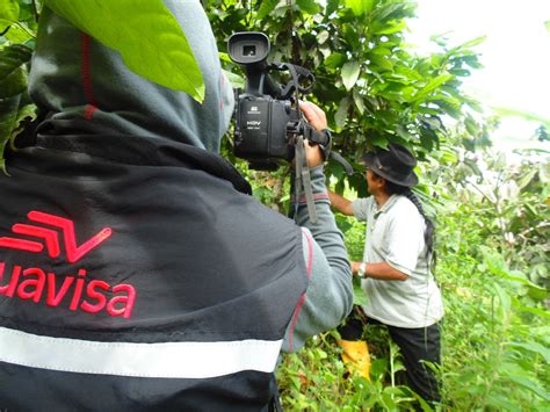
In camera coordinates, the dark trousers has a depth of 9.5ft.
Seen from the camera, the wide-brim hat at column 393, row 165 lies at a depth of 9.1ft.
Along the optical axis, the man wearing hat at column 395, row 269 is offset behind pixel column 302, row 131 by 3.7ft.
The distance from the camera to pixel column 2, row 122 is 3.7ft.
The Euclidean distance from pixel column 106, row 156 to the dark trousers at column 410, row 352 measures 7.4ft.
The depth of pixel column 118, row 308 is 3.6ft.
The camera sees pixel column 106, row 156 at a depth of 3.8ft.
